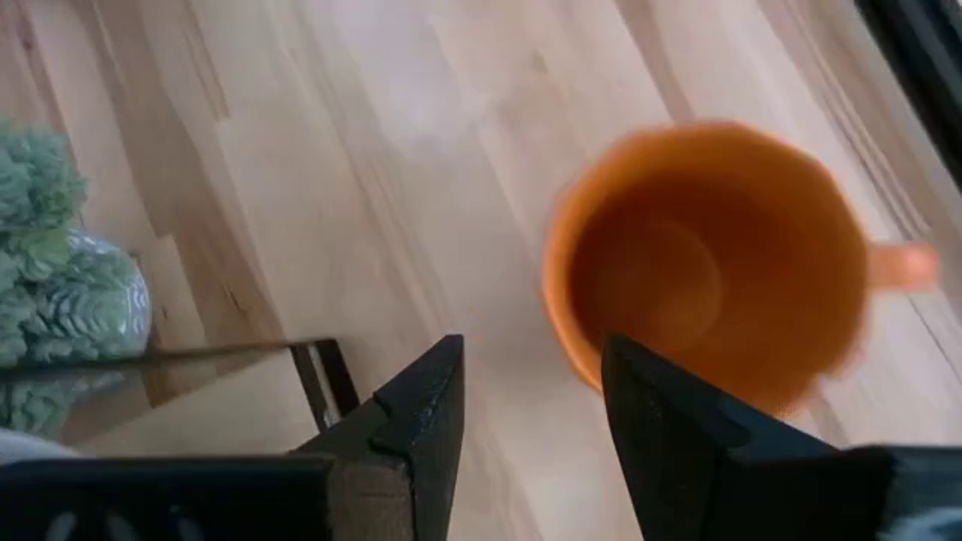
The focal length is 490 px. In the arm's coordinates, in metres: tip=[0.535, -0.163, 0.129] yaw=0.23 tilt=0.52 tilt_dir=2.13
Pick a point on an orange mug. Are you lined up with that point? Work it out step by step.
Orange mug: pixel (713, 260)
Where the gripper would land: (560, 342)
Gap right in the picture ≈ 0.068 m
Gap up in the picture ≈ 0.036 m
Picture right, in the arm's axes = (cos(yaw), sin(yaw)) = (cos(0.23), sin(0.23)) = (0.974, 0.228)
Picture up, in the arm's axes = (-sin(yaw), cos(yaw)) = (-0.228, 0.974)
Move = gap right × picture right + gap up × picture up = 0.068 × (0.974, 0.228) + 0.036 × (-0.228, 0.974) = (0.058, 0.051) m
Target = tip + move = (0.535, -0.163) + (0.058, 0.051) = (0.593, -0.112) m
Distance to move = √(0.058² + 0.051²) = 0.077 m
Lined up (within 0.02 m)? 0.077 ≥ 0.02, so no
